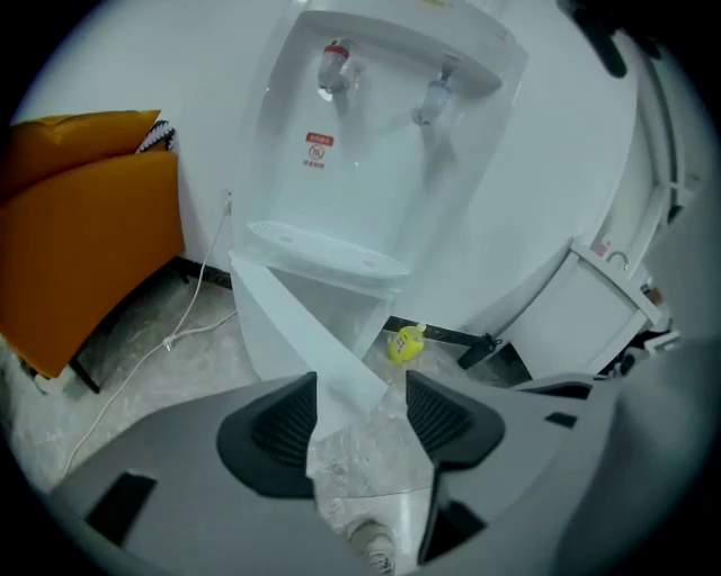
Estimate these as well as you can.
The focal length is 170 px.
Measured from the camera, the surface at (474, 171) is 155 millimetres away.
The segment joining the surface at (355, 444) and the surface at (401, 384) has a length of 272 millimetres.
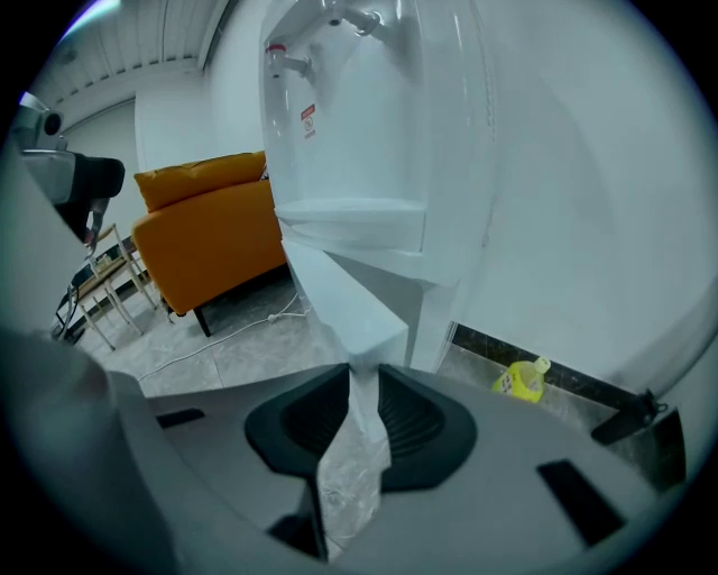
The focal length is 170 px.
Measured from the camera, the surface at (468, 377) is 401 millimetres away.
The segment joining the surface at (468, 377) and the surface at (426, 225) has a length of 493 millimetres.
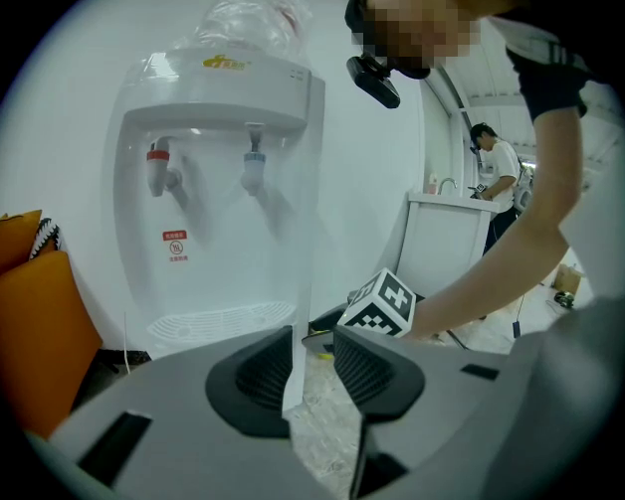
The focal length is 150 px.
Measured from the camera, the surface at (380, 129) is 592 millimetres away.
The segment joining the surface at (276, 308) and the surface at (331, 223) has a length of 438 millimetres.
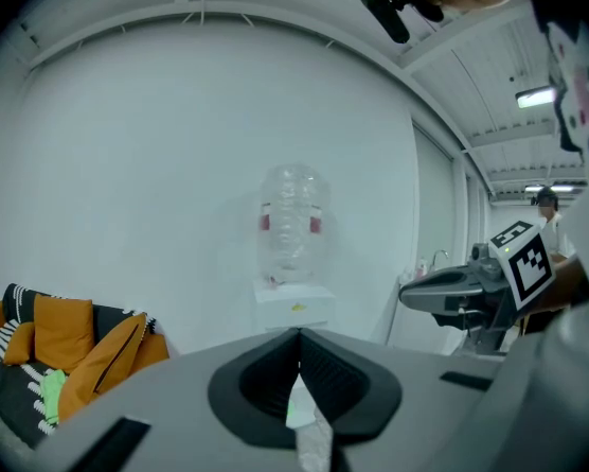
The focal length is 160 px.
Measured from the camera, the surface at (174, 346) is 596 millimetres away.
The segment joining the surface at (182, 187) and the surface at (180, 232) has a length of 210 millimetres.
